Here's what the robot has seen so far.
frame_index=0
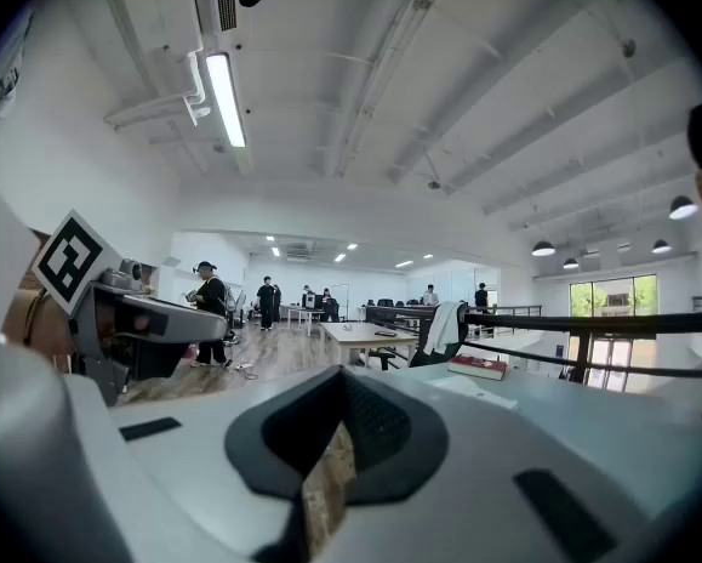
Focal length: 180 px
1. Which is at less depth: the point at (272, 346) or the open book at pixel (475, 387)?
open book at pixel (475, 387)
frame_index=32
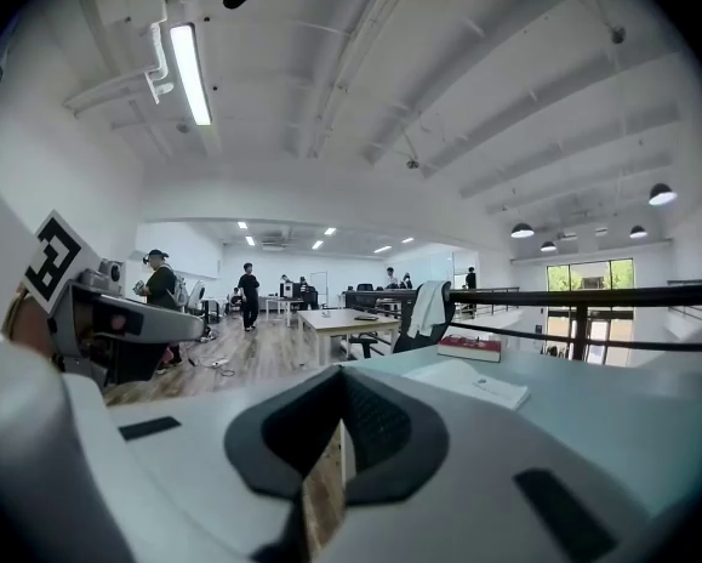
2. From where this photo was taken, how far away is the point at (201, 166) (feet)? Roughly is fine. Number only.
7
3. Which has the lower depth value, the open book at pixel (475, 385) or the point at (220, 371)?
open book at pixel (475, 385)
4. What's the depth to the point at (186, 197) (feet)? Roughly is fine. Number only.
7
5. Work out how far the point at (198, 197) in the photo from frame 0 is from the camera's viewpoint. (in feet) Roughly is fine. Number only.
9
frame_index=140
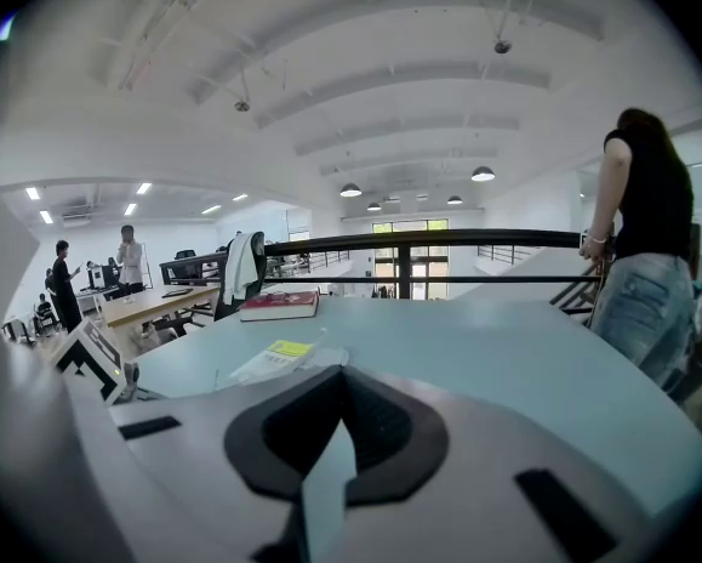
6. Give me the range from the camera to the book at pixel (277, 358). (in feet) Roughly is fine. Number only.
1
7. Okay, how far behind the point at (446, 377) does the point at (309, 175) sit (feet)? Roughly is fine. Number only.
16
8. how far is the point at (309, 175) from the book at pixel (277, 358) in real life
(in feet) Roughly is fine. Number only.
19
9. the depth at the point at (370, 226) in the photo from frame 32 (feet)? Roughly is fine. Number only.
11
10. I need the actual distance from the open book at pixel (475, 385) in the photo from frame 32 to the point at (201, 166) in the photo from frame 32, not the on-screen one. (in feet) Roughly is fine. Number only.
13
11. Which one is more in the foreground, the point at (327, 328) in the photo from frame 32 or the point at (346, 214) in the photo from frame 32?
point at (327, 328) in the photo from frame 32
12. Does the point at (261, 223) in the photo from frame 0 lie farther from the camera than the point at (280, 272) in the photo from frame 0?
No
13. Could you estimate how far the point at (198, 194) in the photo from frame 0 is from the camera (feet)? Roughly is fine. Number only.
9
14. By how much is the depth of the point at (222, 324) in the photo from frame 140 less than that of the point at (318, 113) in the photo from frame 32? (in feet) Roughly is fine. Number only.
4
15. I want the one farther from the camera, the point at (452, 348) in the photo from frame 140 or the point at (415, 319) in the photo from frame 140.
point at (415, 319) in the photo from frame 140
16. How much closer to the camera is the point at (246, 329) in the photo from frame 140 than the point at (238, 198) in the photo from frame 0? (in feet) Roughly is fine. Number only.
8
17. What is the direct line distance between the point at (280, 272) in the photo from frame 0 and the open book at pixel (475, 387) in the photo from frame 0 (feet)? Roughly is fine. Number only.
18
